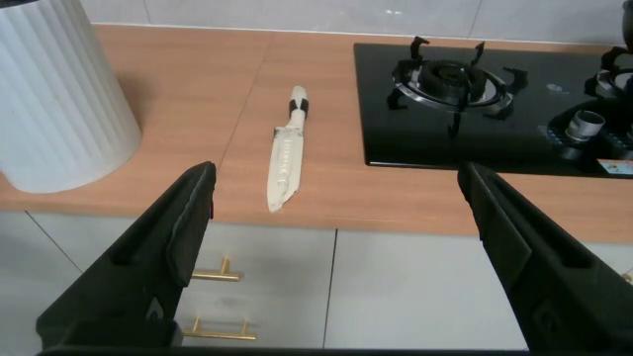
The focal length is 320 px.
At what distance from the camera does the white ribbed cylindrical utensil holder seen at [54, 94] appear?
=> 12.8 inches
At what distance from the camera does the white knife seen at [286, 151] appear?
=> 15.5 inches
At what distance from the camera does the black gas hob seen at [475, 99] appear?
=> 20.5 inches
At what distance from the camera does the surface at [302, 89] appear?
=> 18.9 inches
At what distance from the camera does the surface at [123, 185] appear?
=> 14.9 inches
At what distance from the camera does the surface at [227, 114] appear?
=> 18.1 inches
